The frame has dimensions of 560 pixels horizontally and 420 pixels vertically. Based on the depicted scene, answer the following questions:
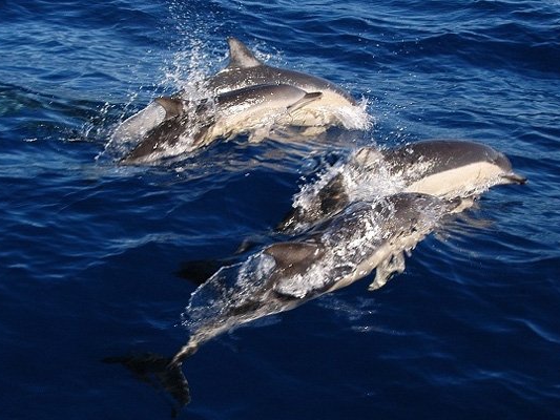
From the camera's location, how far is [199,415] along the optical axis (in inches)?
316

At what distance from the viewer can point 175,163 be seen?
46.2ft

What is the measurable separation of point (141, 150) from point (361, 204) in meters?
4.36

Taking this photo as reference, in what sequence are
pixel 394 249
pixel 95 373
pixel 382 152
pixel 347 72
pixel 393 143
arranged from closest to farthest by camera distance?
pixel 95 373, pixel 394 249, pixel 382 152, pixel 393 143, pixel 347 72

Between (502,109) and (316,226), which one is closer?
(316,226)

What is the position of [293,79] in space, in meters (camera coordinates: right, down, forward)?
(0.26, -2.50, 17.25)

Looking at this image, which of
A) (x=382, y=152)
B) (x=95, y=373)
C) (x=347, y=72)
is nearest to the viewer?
(x=95, y=373)

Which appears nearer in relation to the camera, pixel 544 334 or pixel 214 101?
pixel 544 334

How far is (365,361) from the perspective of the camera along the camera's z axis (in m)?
8.98

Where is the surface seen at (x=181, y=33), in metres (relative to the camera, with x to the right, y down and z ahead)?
(-2.48, -4.44, 22.56)

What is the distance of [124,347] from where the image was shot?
888 cm

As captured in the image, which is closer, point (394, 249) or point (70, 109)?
point (394, 249)

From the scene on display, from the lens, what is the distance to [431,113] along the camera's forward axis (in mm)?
17898

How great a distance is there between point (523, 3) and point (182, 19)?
9.44 m

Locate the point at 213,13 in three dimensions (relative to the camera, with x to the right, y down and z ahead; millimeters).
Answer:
(-1766, -5255, 24019)

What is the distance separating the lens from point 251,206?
12.5 meters

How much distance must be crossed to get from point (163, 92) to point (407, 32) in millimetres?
7591

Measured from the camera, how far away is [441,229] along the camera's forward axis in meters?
12.1

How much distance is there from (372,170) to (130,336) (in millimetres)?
5342

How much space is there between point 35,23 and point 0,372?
15676mm

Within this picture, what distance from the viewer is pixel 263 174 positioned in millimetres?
13647

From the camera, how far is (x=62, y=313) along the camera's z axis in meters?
9.42

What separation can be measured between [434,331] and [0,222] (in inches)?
222
